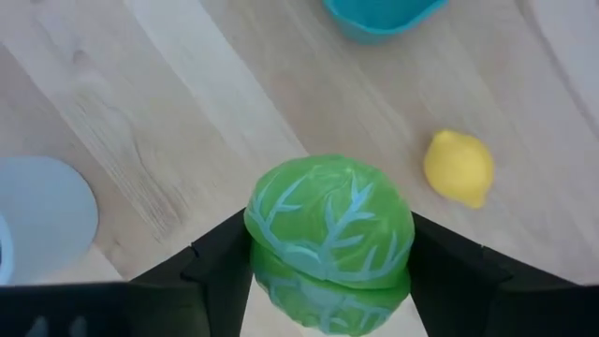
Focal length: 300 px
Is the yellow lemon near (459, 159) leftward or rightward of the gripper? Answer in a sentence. Measured against the claw, the yellow lemon near (459, 159) lies right.
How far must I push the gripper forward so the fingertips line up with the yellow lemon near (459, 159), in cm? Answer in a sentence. Projected onto the approach axis, the distance from the fingertips to the yellow lemon near (459, 159) comes to 9.3 cm.
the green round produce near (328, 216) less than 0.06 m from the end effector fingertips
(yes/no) Yes
